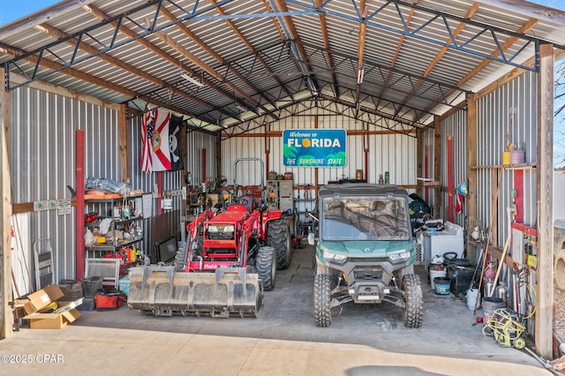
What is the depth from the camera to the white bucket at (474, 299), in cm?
690.6
